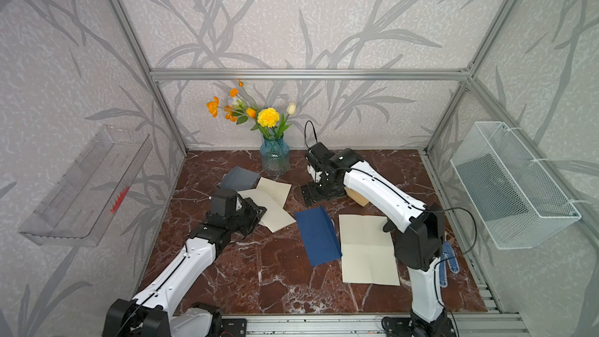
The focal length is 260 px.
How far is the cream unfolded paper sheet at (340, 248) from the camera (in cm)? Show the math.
Physical size: about 24.9 cm
Edge pixels: (339, 214), (342, 281)
Apparent size = sqrt((342 - 339)^2 + (281 - 214)^2) = 67 px
Depth = focal length * physical size / apparent size = 260 * 24.9 / 67 = 96.6 cm
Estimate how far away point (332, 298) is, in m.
0.813
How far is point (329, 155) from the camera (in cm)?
69.2
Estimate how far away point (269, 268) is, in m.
0.873
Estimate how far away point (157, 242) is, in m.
0.938
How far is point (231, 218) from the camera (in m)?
0.700
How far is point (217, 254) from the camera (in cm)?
59.9
